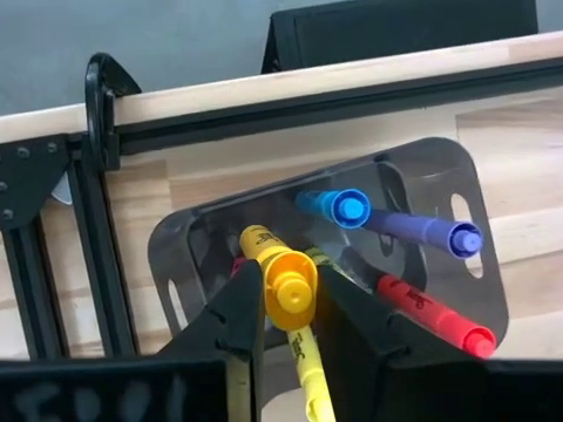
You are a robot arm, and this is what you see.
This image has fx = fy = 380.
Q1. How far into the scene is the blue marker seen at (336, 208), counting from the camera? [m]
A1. The blue marker seen at (336, 208) sits 0.182 metres from the camera.

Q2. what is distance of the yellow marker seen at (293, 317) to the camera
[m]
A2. The depth of the yellow marker seen at (293, 317) is 0.100 metres.

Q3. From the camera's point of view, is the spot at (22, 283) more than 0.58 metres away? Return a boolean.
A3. false

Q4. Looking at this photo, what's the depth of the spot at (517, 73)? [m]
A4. By my estimate, the spot at (517, 73) is 0.297 metres from the camera.

